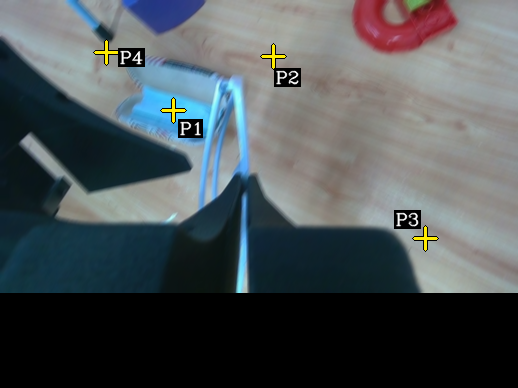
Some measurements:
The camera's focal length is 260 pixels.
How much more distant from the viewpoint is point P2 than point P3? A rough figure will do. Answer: 6 cm
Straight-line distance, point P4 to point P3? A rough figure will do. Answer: 52 cm
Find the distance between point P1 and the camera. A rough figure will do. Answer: 37 cm
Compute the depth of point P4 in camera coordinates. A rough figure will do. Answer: 43 cm
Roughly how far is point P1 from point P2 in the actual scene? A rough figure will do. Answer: 16 cm
